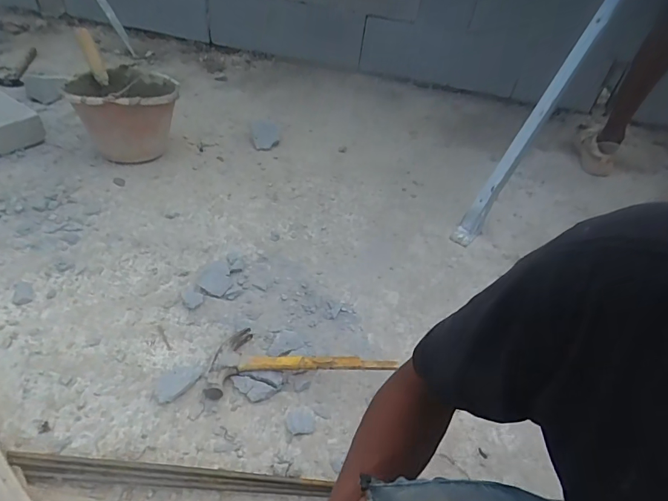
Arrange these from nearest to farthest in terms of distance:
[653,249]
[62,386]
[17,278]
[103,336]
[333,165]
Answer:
[653,249] < [62,386] < [103,336] < [17,278] < [333,165]

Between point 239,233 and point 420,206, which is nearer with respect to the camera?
point 239,233

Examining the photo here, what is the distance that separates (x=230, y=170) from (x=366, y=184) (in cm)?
37.6

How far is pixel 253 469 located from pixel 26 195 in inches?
32.82

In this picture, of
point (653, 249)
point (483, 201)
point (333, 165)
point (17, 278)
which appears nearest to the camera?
point (653, 249)

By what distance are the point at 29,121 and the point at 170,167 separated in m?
0.394

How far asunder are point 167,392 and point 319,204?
23.20 inches

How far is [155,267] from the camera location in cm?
88.0

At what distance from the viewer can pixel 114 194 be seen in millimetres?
1031

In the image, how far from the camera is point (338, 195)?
113.8cm

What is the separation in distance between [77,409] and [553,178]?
4.567 ft

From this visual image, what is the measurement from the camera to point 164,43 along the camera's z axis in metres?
1.894

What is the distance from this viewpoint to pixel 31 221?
0.929m

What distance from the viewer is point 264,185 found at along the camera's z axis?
1109 millimetres

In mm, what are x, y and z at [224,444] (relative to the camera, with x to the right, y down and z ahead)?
(-162, 288, 633)

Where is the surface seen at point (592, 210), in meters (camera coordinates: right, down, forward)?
(0.773, -0.118, 1.272)

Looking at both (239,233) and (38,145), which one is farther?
(38,145)

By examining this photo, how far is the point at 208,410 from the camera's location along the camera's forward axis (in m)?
0.664

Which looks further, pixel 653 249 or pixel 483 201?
pixel 483 201

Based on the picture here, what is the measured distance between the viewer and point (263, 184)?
3.651ft

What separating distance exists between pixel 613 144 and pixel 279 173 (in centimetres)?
105.1

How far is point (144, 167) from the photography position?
1.133 m

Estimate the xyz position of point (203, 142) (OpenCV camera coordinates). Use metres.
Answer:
(-0.393, -0.324, 1.276)
